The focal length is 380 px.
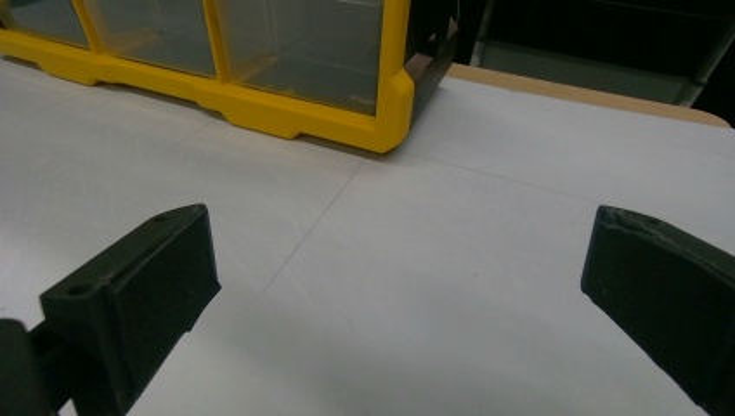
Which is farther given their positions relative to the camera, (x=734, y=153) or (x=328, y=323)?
(x=734, y=153)

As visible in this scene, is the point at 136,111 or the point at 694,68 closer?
the point at 136,111

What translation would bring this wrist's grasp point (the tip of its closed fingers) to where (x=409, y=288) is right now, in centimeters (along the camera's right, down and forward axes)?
(1.1, 3.0, 5.7)

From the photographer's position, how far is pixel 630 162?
260mm

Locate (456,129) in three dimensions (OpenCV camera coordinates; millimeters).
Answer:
(68, -59, 284)

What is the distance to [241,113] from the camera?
260 millimetres

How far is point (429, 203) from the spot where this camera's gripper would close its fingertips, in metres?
0.11

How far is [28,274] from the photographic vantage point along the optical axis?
16.5 cm

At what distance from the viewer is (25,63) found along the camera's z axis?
1.107ft

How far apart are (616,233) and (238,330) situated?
13.3 cm

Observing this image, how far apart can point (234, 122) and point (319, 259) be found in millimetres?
141

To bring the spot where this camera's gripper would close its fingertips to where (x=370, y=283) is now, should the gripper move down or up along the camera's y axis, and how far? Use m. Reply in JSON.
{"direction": "down", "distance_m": 0.028}

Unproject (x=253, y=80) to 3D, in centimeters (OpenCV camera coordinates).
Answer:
(-7.6, -8.6, 25.5)

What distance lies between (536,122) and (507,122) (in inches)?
0.97

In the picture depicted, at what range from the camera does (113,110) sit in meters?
0.28

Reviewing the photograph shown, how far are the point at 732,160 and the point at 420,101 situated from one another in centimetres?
22.8

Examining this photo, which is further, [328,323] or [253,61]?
[253,61]

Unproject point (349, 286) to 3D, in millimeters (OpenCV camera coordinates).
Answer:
(-8, 35, 169)

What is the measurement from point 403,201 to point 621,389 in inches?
5.04

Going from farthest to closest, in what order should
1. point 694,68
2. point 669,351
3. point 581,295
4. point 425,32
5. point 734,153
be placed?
point 694,68 → point 734,153 → point 425,32 → point 581,295 → point 669,351

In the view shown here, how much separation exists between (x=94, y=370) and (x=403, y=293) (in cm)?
13.0

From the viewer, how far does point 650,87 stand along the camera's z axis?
1.32 meters

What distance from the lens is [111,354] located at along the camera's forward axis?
2.01 inches

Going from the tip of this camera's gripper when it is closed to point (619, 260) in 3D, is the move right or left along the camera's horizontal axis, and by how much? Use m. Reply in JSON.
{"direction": "right", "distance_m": 0.043}

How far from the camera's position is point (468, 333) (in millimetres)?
154

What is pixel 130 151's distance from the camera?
241 mm

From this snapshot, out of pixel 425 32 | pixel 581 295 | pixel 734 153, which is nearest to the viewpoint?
pixel 581 295
